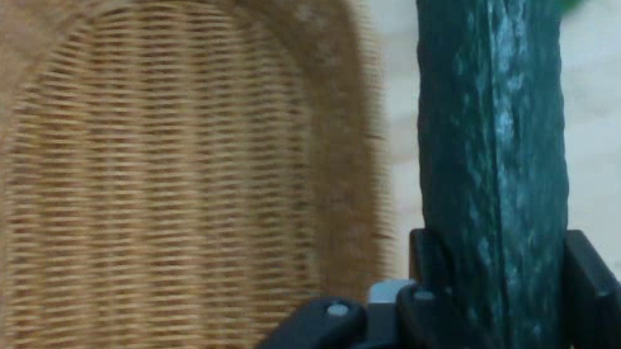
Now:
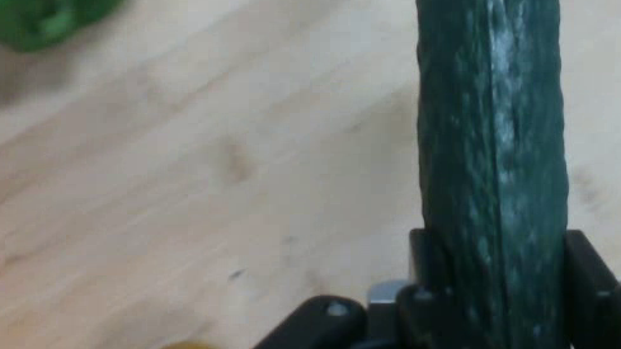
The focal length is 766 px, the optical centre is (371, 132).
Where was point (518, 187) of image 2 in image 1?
moved
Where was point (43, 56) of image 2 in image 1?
hidden
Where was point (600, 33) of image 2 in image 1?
out of view
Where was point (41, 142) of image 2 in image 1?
hidden
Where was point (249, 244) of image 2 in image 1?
out of view
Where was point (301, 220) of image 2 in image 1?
out of view
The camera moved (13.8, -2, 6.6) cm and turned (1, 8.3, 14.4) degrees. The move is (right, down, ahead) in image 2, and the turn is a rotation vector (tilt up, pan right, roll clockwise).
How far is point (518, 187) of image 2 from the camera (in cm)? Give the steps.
In image 1: it moved, so can't triangulate
Depth by eye ≈ 15.6 cm
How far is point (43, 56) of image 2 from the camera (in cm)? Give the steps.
In image 1: hidden, so can't triangulate
Depth by eye ≈ 35.3 cm
